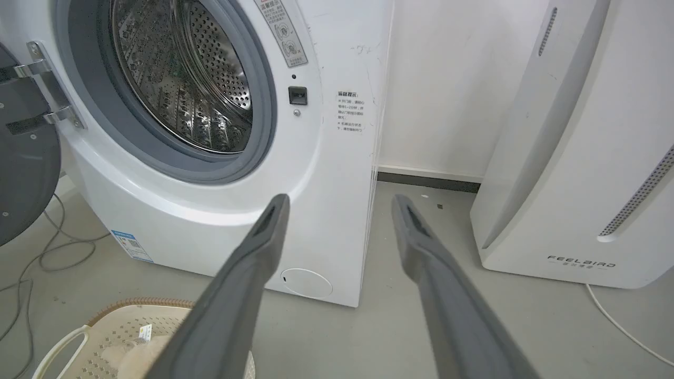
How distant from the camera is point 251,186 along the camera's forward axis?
16.98 inches

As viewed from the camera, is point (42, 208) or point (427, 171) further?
point (427, 171)

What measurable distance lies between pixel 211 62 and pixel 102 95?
0.293 meters

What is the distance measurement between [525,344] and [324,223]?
50.4 centimetres

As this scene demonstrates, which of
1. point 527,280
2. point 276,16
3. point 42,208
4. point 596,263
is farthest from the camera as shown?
point 527,280

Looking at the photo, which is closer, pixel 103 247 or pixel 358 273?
pixel 358 273

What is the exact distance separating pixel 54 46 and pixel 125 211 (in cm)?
31.5

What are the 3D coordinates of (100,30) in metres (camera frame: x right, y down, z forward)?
(-0.367, -0.245, 0.388)

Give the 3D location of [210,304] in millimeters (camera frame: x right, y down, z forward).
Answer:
(-31, 29, 63)

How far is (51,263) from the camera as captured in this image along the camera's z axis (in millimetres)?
694

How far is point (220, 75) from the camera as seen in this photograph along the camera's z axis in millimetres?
652

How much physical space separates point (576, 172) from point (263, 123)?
0.518m

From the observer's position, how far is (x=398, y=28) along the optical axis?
0.670 meters

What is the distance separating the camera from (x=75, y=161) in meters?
0.469

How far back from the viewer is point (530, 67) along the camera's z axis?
0.504 m

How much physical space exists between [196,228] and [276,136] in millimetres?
286

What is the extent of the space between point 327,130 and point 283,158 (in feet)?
0.320

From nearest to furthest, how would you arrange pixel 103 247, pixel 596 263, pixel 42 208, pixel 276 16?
pixel 276 16, pixel 42 208, pixel 596 263, pixel 103 247

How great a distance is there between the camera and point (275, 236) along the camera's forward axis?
8.7 centimetres

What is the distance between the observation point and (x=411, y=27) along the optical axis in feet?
2.199

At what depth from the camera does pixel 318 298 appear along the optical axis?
573 mm

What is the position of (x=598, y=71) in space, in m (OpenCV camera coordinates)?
(0.370, -0.161, 0.343)
